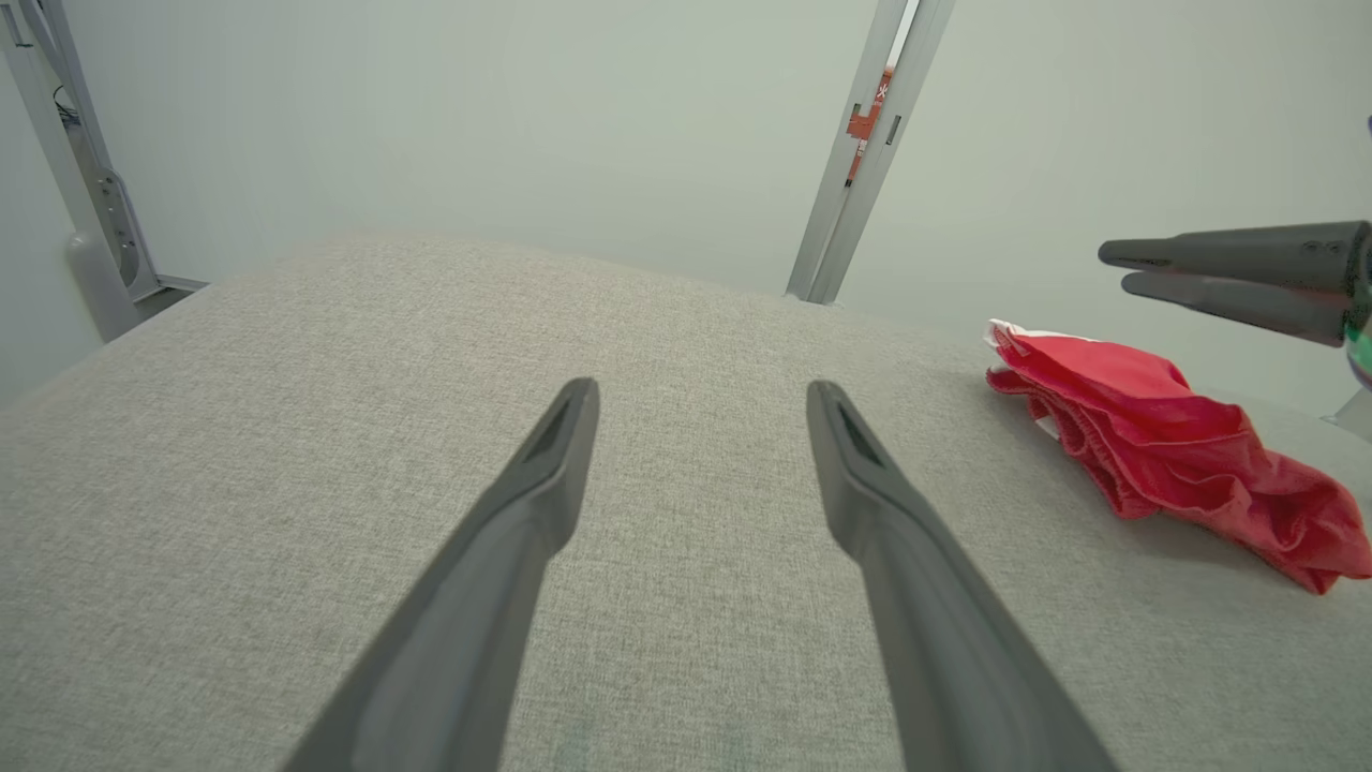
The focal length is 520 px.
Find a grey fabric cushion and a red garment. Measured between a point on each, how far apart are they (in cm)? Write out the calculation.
Grey fabric cushion: at (250, 464), depth ≈ 21.0 cm
Red garment: at (1164, 443), depth ≈ 24.9 cm
Difference across the image ≈ 41.7 cm
Depth difference = 24.9 - 21.0 = 3.9 cm
Distance = √(difference across the image² + depth difference²) = √(41.7² + 3.9²) = 41.9 cm
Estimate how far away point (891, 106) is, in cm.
63.0
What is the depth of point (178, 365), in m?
0.256
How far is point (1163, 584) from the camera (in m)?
0.244
